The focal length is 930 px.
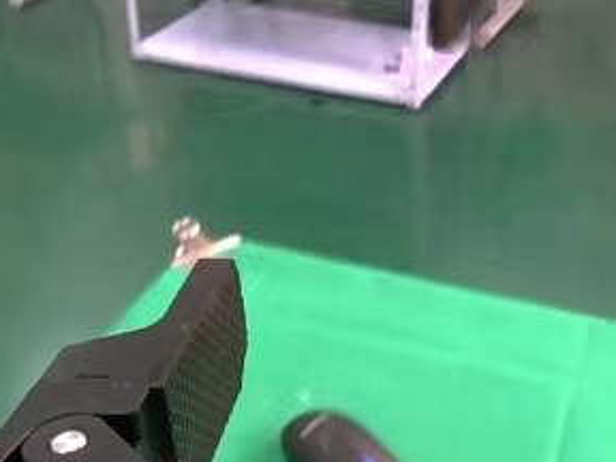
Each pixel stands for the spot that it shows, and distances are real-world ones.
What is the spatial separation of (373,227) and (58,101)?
0.95m

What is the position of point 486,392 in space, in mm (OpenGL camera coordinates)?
(147, -133, -752)

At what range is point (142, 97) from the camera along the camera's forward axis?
2468 mm

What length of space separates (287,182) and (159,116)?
443 mm

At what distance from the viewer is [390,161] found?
2.18m

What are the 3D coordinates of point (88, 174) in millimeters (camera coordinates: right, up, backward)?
(-470, 126, -2193)

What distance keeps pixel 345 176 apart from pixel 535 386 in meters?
1.40

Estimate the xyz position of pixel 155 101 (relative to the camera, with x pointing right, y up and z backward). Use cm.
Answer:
(-36.8, 32.5, -245.2)

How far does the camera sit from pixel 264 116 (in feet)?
7.76

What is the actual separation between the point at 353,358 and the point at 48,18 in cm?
234.3

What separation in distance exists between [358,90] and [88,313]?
0.98 meters

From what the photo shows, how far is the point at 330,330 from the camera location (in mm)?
822

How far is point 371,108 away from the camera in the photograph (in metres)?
2.39

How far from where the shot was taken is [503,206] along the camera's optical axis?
2004 mm

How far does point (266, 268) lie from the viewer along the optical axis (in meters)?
0.90

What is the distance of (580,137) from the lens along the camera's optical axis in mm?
2229

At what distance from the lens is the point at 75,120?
2385 millimetres
